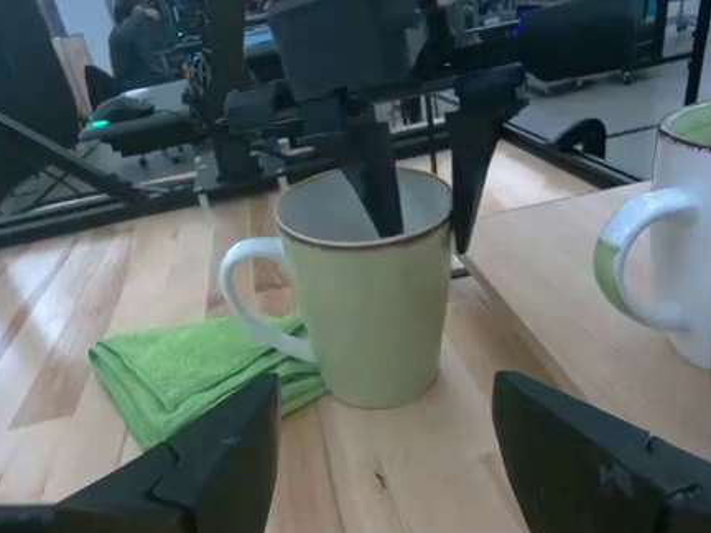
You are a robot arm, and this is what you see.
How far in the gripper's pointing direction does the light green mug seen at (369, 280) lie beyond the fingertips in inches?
5.9 inches
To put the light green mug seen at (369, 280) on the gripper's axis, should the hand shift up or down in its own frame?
down
